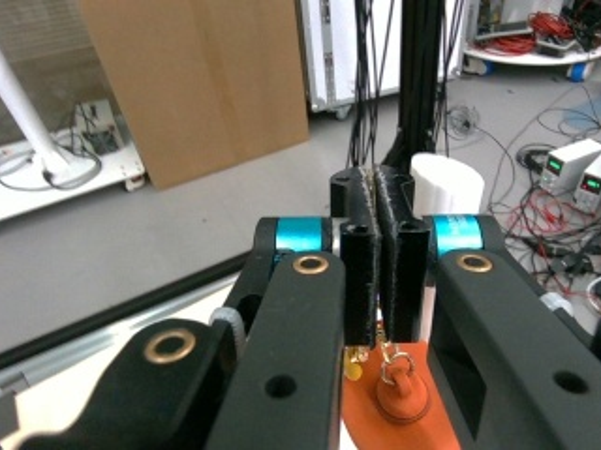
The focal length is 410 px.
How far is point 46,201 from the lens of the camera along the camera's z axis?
5.441 feet

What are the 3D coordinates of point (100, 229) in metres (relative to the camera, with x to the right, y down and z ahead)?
(-0.762, 0.018, 1.634)

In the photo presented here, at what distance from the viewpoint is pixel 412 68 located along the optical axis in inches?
41.18

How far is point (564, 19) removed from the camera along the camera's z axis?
7.213 ft

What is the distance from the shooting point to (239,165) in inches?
74.02

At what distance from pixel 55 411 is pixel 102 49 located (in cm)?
141.2

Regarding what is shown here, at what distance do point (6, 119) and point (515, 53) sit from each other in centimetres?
267.0

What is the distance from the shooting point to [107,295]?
136.5 centimetres

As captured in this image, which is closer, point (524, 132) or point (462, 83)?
point (524, 132)

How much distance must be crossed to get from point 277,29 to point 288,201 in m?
0.708

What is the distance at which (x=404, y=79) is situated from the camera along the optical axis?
108.6 cm

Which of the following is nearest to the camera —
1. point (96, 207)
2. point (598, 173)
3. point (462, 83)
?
point (598, 173)

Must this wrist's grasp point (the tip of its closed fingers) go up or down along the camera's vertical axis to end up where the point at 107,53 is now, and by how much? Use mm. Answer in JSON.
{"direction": "up", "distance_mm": 607}

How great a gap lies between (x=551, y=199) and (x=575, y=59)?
1213 millimetres

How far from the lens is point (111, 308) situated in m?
1.312

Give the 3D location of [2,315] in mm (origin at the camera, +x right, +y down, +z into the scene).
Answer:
(-921, 284, 1349)

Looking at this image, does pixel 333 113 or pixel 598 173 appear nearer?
pixel 598 173

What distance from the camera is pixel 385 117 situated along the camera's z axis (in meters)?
2.052

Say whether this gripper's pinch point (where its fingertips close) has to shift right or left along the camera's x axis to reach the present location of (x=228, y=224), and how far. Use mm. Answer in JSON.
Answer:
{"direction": "left", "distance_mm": 286}

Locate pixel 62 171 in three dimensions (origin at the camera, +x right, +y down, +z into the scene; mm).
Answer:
(-997, -227, 1810)

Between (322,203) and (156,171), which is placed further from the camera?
(156,171)

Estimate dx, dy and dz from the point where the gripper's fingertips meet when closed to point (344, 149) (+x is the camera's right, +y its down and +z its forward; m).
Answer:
(0.192, -0.362, 1.787)

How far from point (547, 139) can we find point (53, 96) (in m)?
2.295

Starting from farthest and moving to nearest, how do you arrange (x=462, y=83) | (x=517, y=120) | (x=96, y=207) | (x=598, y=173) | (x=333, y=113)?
(x=462, y=83) → (x=333, y=113) → (x=517, y=120) → (x=96, y=207) → (x=598, y=173)

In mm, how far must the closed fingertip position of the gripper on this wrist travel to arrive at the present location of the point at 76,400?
380

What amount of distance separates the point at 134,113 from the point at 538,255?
5.051 feet

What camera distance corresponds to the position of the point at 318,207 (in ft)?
5.211
